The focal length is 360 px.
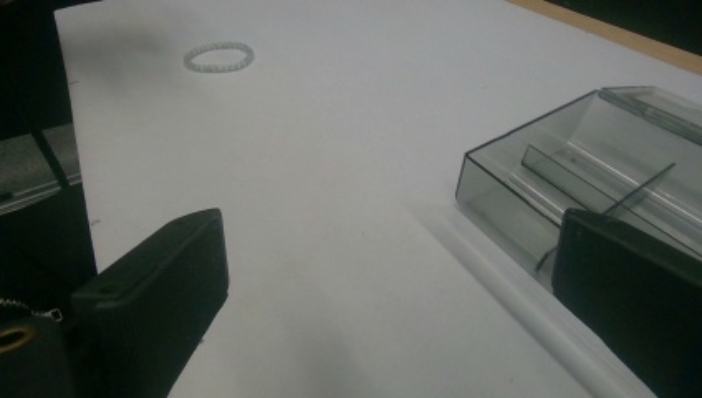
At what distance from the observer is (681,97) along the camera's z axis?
313mm

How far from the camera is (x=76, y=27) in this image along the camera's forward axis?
41.7 centimetres

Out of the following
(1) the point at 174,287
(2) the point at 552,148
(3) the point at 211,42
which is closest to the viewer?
(1) the point at 174,287

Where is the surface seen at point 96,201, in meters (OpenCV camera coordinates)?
(-0.164, 0.002, 0.231)

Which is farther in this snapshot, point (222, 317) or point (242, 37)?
point (242, 37)

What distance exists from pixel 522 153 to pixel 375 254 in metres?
0.116

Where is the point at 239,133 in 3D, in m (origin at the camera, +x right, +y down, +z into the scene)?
(-0.087, -0.051, 0.280)

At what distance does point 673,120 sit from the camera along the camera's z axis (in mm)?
213

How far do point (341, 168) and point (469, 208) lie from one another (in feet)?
0.294

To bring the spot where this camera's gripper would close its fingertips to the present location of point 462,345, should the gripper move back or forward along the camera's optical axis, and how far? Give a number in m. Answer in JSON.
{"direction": "forward", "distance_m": 0.056}

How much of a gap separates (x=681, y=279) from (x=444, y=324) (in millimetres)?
123

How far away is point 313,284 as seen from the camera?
191 mm

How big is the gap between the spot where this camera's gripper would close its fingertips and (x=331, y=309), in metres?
0.087

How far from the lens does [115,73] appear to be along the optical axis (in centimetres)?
34.5

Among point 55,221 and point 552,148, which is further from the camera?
point 55,221

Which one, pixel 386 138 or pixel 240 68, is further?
pixel 240 68

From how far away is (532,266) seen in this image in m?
0.190

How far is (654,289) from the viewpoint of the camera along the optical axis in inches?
2.64

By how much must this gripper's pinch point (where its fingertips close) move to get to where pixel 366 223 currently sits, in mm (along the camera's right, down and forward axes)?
(1, 8, 107)

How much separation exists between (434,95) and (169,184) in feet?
0.739

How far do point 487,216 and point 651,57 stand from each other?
312 millimetres

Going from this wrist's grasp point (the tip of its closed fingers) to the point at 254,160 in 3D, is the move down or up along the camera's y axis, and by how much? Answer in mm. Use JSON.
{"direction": "up", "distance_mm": 34}

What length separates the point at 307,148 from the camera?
26.7 centimetres

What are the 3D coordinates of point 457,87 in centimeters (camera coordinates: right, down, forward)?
(9.7, -10.1, 32.5)

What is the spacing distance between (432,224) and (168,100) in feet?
0.826

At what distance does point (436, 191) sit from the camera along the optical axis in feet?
0.777

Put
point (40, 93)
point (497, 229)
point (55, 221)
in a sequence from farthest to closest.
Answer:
point (40, 93) → point (55, 221) → point (497, 229)
